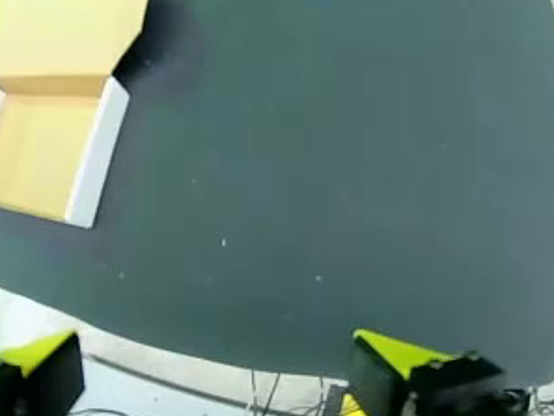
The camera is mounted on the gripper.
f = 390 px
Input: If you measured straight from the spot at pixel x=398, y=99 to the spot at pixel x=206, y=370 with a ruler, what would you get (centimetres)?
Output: Roughly 90.6 centimetres
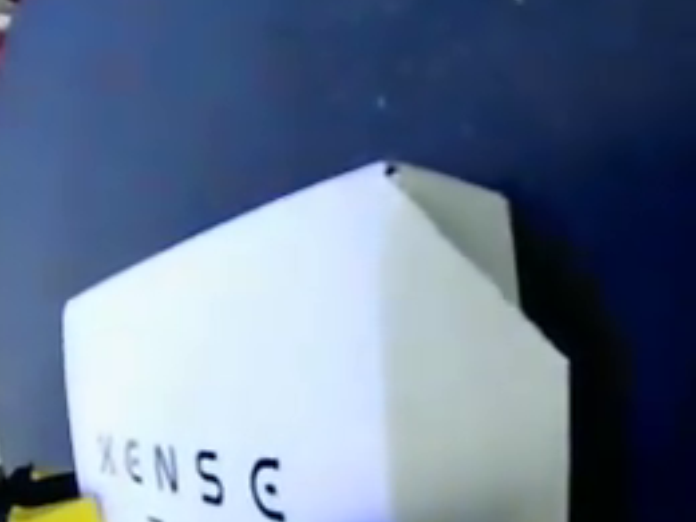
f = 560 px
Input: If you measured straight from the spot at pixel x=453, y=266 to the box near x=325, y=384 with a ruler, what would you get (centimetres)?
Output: Roughly 3.4 centimetres
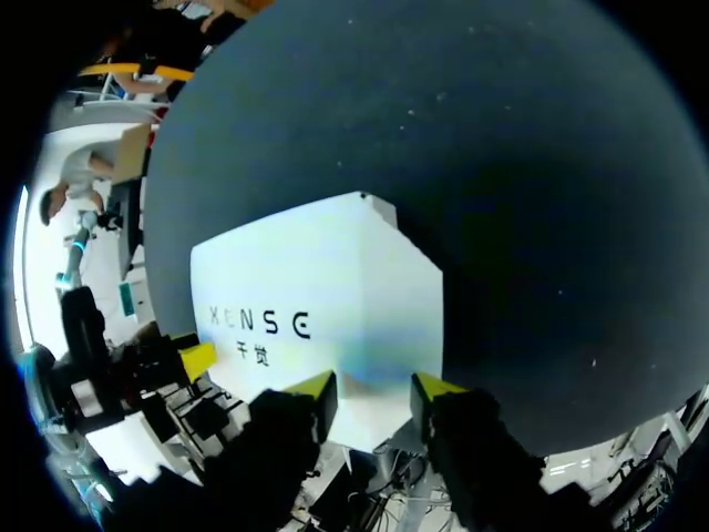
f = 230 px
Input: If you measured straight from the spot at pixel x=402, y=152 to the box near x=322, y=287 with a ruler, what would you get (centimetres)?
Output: Roughly 9.5 centimetres
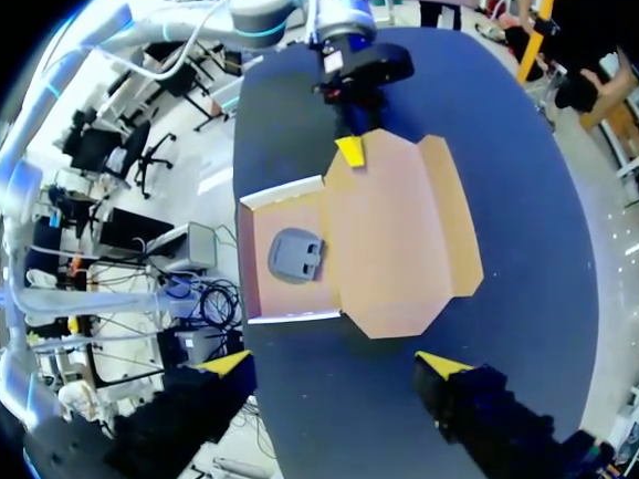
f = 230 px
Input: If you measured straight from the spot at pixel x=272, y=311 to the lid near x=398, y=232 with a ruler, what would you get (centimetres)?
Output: Roughly 22.5 centimetres
